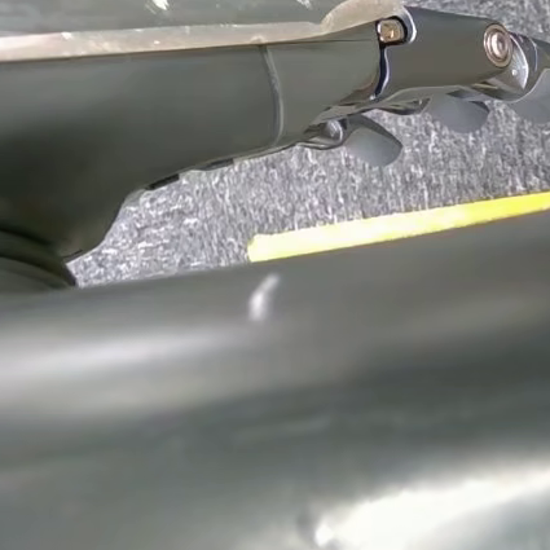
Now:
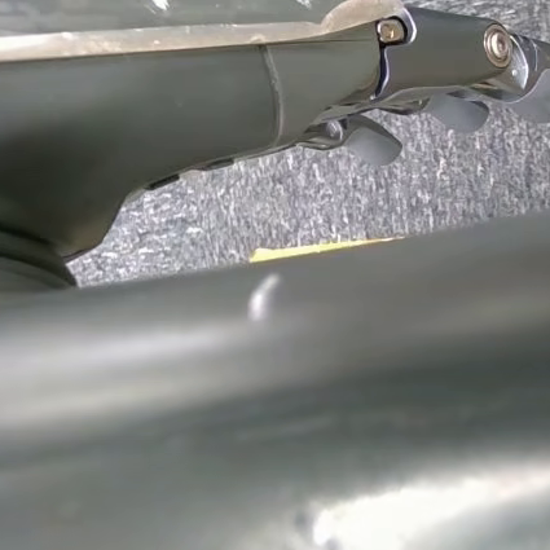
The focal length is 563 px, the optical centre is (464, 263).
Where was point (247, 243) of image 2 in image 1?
[245, 230]
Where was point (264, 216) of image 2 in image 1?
[260, 202]
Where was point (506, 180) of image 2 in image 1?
[499, 149]
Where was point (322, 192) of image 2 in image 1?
[316, 173]
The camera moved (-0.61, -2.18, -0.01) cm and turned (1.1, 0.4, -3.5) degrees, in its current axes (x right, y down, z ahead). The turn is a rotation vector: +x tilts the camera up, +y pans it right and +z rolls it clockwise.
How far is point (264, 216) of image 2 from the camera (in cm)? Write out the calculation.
Match in image 1: (260, 202)
Lens distortion: small
Without the rotation = (260, 202) rotated by (-1.1, -0.4, 3.5) degrees = (260, 200)
Disparity in y = 200 - 216 = -16 px
Pixels from centre = 200 - 263 = -63 px
Depth = (focal length * move down - pixels from centre * move ahead) / disparity = (563 * (-2.18) - (-63) * (-0.01)) / (-16) = (-1227.34 - 0.63) / (-16) = -1227.97 / (-16) = 76.7 cm
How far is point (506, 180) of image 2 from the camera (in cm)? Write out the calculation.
Match in image 1: (499, 149)
Lens distortion: small
Without the rotation = (499, 149) rotated by (-1.1, -0.4, 3.5) degrees = (501, 162)
Disparity in y = 162 - 180 = -18 px
Pixels from centre = 162 - 263 = -101 px
Depth = (focal length * move down - pixels from centre * move ahead) / disparity = (563 * (-2.18) - (-101) * (-0.01)) / (-18) = (-1227.34 - 1.01) / (-18) = -1228.35 / (-18) = 68.2 cm
